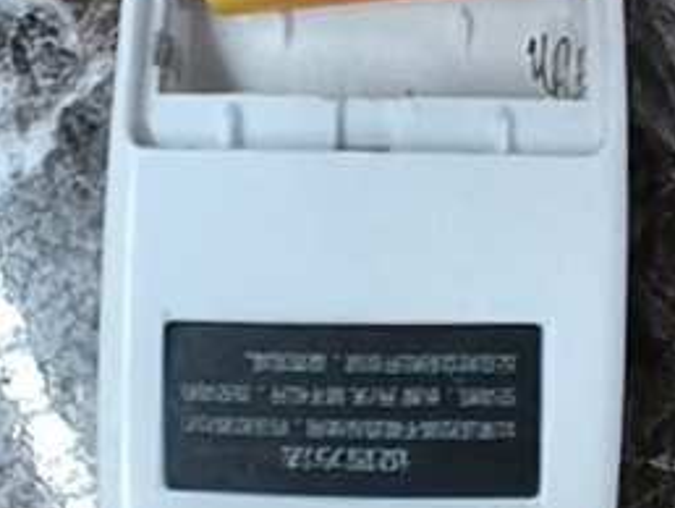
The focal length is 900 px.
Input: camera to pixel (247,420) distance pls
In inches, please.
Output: ~3.4 in
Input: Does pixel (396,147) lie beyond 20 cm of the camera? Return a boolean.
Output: False
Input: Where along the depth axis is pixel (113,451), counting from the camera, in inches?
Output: ~3.5 in
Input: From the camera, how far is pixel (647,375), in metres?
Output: ~0.100 m
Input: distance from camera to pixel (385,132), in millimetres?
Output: ~89 mm
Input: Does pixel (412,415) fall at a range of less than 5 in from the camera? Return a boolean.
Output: True
